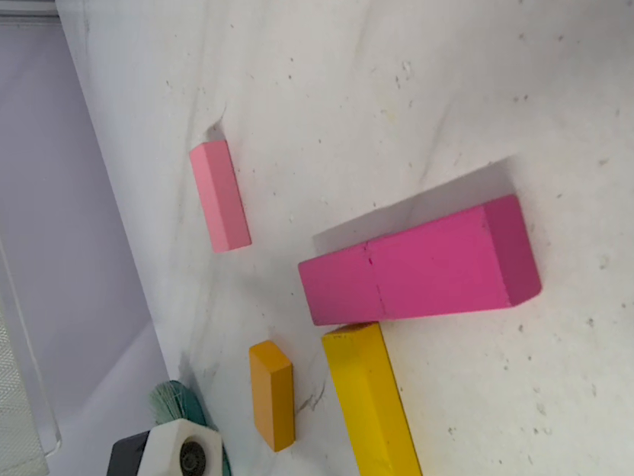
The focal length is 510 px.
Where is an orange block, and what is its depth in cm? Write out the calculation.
Pixel: (272, 393)
Endpoints: (269, 341), (278, 452)
Size in pixels = √((278 - 269)² + (452 - 341)²) = 111 px
True size ≈ 6.9 cm
Depth = focal length · true size / size in pixels = 510 · 6.9 / 111 = 31.7 cm
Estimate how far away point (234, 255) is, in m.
0.350
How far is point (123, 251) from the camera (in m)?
0.652
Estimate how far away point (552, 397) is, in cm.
16.1
